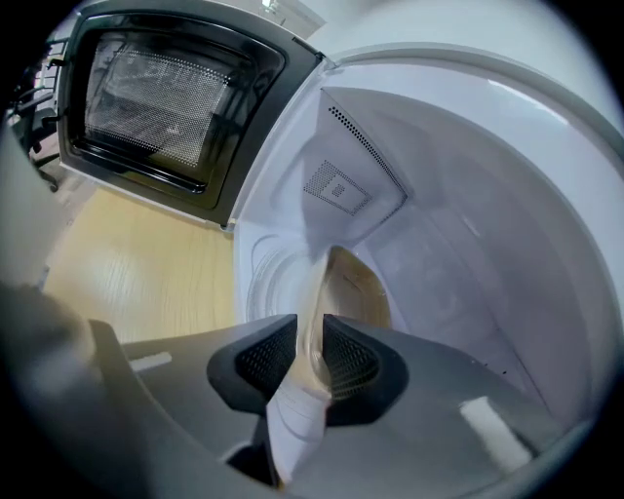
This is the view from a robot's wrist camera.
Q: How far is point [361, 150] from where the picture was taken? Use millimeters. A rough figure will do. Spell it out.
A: one hundred fifty-eight millimetres
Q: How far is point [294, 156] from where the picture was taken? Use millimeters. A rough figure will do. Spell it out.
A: one hundred forty-four millimetres
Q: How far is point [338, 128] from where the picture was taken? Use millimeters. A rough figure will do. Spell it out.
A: one hundred twenty-six millimetres
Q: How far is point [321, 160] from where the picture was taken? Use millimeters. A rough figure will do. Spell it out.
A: one hundred seventy-nine millimetres
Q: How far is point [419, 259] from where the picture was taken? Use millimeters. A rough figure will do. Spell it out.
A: two hundred fifty-one millimetres
